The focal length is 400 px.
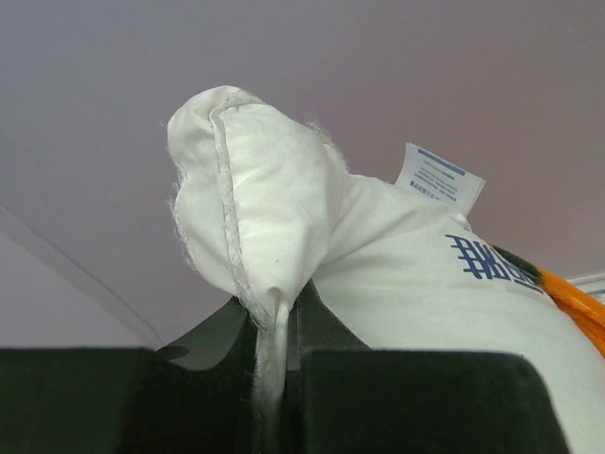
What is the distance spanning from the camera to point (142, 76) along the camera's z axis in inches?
13.61

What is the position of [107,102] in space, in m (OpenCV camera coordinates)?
(-0.177, -0.113, 0.359)

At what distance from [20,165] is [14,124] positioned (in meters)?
0.047

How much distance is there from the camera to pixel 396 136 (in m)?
0.411

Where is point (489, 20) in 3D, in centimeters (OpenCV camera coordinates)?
(15.8, -17.4, 33.7)

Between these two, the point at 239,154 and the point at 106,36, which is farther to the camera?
the point at 106,36

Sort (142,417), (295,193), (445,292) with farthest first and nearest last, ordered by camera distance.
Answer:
(445,292)
(295,193)
(142,417)

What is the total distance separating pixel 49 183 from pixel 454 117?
41.9cm

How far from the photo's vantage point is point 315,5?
320 millimetres

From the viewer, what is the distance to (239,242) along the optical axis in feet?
0.347

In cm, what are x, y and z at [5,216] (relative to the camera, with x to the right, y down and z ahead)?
(-31.8, -1.2, 42.2)

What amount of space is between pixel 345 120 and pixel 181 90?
157mm

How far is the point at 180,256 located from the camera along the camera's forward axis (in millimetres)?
515

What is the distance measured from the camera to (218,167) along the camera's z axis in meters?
0.112

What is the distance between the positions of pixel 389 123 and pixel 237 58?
159mm

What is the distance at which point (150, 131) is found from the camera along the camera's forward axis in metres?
0.383

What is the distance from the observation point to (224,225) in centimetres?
10.8

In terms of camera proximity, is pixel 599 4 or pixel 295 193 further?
pixel 599 4

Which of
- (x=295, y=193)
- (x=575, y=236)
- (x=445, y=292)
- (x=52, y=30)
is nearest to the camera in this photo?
(x=295, y=193)

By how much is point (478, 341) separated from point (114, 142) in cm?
36.7

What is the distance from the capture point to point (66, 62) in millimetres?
332

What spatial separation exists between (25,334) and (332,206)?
45.5cm

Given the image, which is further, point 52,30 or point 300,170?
point 52,30
